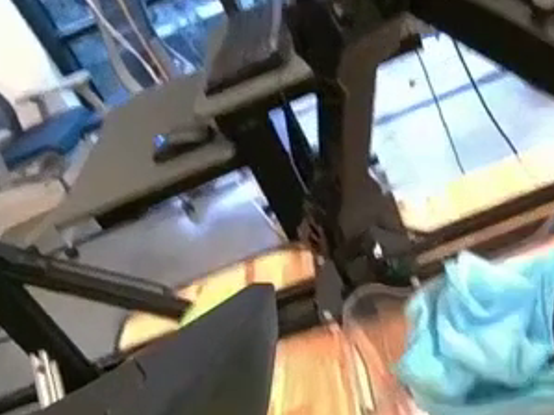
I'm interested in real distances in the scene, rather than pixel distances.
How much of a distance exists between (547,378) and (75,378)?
546mm

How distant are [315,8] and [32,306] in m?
0.484

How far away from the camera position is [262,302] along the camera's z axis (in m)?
0.096

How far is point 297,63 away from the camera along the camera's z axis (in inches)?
41.62

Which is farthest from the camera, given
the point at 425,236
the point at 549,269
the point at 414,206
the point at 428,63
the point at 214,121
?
the point at 428,63

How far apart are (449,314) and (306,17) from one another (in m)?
0.262

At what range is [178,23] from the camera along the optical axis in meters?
3.531

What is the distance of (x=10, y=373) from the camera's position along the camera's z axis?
103.85 inches

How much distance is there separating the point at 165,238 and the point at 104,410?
2990mm

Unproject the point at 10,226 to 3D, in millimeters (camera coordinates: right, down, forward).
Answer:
(-1427, 105, 3511)

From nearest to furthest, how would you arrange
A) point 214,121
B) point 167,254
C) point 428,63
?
point 214,121, point 167,254, point 428,63

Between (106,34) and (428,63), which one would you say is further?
(428,63)

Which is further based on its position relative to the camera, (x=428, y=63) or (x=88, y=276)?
(x=428, y=63)

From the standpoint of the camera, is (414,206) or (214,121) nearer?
(414,206)

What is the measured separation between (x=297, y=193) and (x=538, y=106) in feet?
6.118

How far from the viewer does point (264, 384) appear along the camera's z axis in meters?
0.097

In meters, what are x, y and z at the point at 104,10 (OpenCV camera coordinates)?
(-0.772, -0.905, 2.882)

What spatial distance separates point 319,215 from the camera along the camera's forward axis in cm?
62.9

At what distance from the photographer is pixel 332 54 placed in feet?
1.363

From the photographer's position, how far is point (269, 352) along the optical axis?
0.329ft

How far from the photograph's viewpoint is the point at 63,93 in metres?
3.425

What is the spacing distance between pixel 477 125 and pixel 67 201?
1.967m

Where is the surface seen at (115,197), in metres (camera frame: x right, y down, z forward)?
(-0.286, -0.019, 1.148)
